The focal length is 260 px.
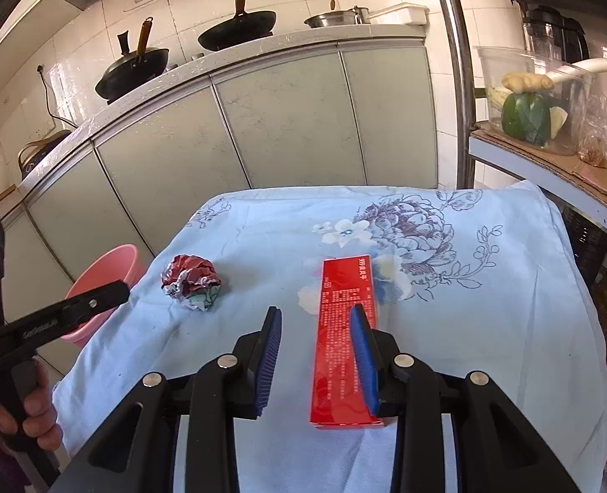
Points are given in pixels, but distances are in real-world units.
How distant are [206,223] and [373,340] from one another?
1.080 ft

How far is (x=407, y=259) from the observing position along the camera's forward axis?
0.740ft

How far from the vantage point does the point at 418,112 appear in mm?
819

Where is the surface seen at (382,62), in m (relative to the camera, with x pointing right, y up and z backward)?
(0.258, 0.622, -0.675)

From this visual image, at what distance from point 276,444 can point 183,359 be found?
4.66 inches

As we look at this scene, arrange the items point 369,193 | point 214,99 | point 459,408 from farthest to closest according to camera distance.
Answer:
point 214,99 > point 369,193 > point 459,408

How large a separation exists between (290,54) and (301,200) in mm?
557

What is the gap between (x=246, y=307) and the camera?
0.765 ft

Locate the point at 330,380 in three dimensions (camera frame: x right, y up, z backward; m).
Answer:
(0.016, -0.080, -0.138)

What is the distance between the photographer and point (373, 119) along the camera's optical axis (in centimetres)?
78.5

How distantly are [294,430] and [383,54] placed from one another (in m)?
0.97

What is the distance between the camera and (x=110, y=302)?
0.502 ft

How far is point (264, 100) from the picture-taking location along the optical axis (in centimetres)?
64.7

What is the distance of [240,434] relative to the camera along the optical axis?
139 mm

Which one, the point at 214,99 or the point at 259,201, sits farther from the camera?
the point at 214,99

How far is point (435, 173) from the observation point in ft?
3.31
